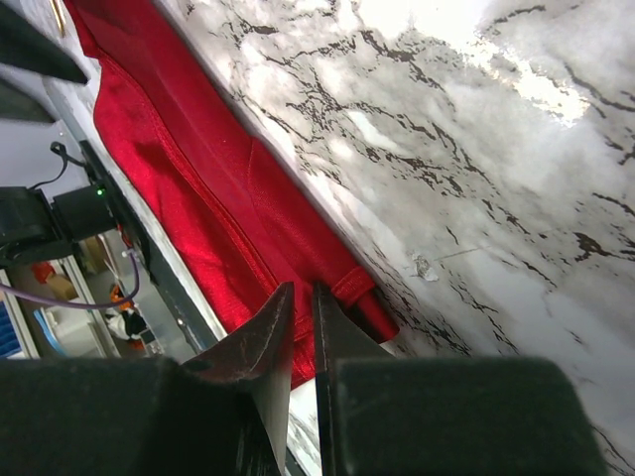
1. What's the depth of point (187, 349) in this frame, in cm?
Roughly 55.2cm
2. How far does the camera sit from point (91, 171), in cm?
Roughly 52.5cm
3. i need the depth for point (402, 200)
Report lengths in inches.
Roughly 4.1in
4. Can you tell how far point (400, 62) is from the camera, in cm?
Roughly 8.6cm
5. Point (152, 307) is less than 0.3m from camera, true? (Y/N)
N
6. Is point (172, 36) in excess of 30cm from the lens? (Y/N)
N
